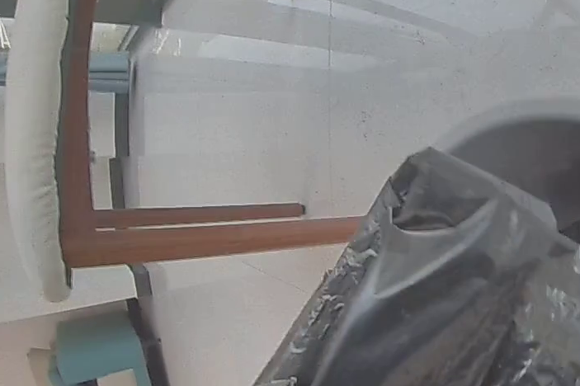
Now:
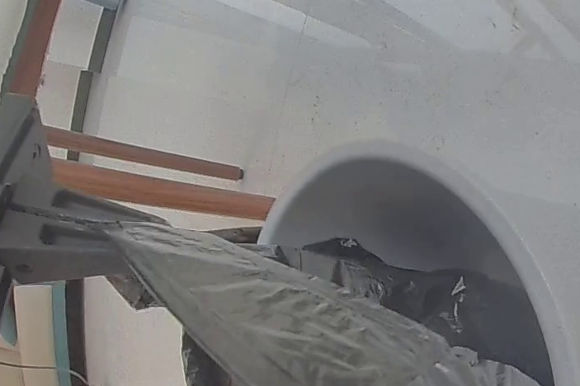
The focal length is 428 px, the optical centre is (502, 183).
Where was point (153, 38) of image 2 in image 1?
[174, 108]
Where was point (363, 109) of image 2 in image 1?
[417, 111]
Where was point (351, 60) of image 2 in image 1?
[390, 68]
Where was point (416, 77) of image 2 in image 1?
[464, 64]
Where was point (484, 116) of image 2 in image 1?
[548, 84]
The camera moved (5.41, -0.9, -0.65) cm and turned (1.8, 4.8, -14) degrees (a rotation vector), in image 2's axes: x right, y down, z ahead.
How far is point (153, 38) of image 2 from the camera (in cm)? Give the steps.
Match in image 1: (174, 108)
Lens distortion: too large to triangulate
Estimated depth ≈ 126.8 cm
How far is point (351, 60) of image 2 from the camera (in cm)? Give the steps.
Match in image 1: (390, 68)
Lens distortion: too large to triangulate
Estimated depth ≈ 59.7 cm
